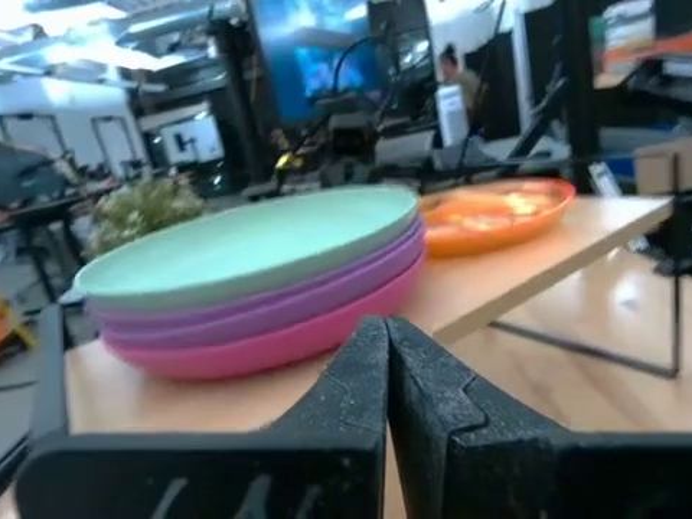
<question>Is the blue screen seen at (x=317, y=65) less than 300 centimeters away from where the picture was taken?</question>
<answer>yes</answer>
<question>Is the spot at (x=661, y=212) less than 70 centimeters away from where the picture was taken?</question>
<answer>yes</answer>
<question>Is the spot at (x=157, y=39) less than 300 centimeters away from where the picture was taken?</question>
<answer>no</answer>
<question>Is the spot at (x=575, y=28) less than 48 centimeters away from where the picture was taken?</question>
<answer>no</answer>
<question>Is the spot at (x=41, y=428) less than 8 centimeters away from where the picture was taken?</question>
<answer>no</answer>
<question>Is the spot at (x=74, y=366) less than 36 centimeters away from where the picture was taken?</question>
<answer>yes</answer>
